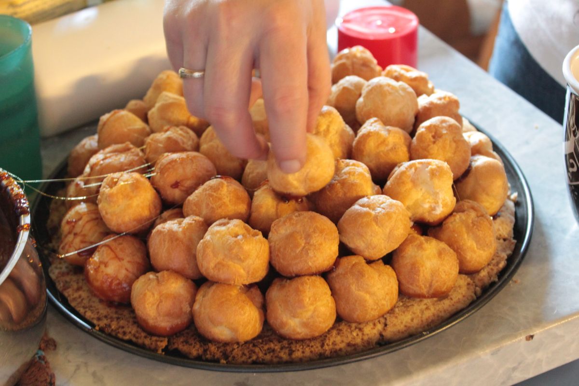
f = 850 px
width of the red plastic cup located at (381, 34) (mm) = 49
lens-to-pastry base crust located at (292, 349) distance (mm) = 460
